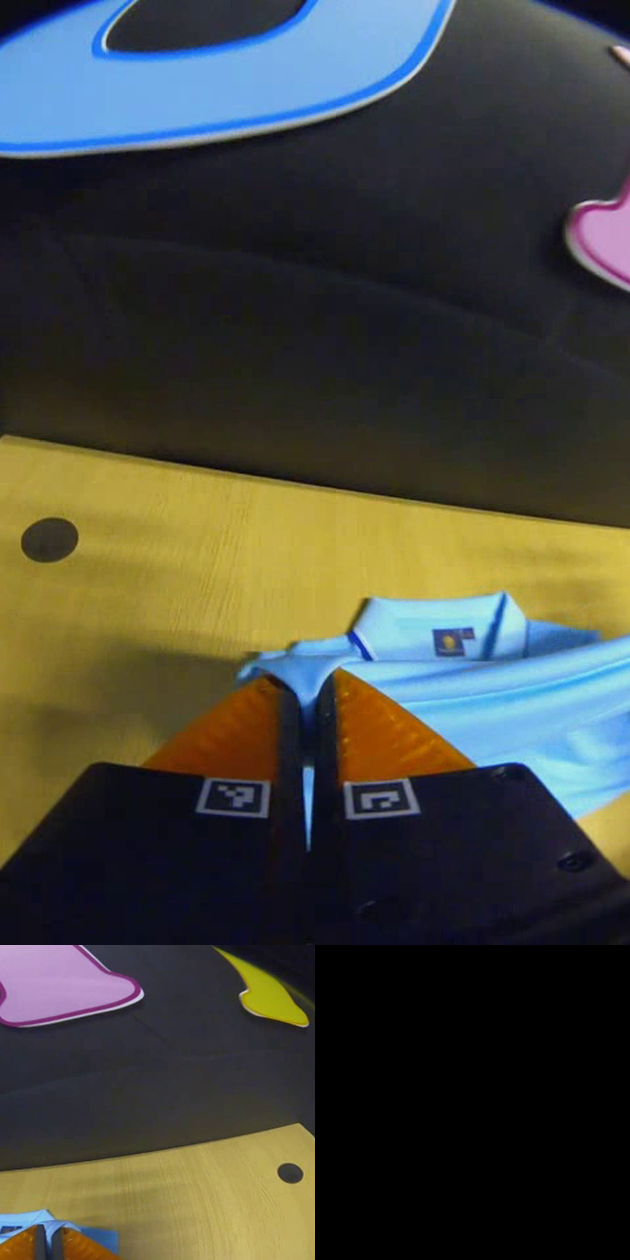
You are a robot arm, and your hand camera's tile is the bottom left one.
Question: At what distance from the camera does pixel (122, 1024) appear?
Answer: 22.5 centimeters

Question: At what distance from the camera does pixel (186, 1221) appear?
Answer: 28.5 centimeters

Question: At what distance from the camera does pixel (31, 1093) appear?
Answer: 24.3 centimeters

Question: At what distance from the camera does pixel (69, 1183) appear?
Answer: 35.1 centimeters

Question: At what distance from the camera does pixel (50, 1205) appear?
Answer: 29.5 centimeters

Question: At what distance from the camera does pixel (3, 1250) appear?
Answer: 5.9 centimeters

